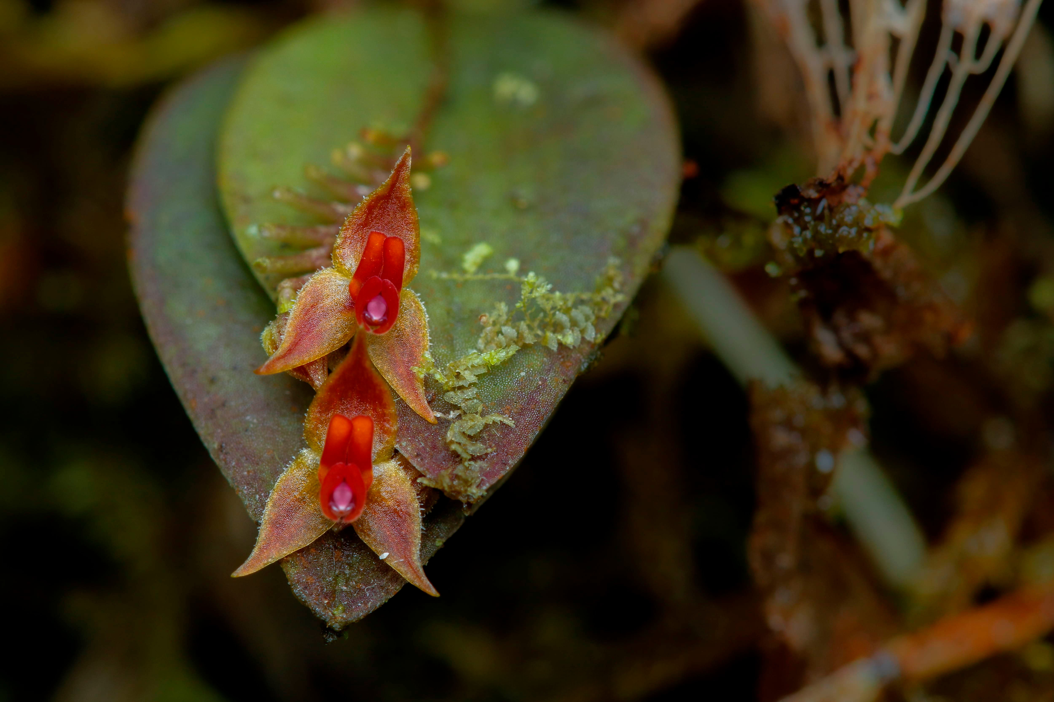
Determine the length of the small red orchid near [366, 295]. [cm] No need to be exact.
1
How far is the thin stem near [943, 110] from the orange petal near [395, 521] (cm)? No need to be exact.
3
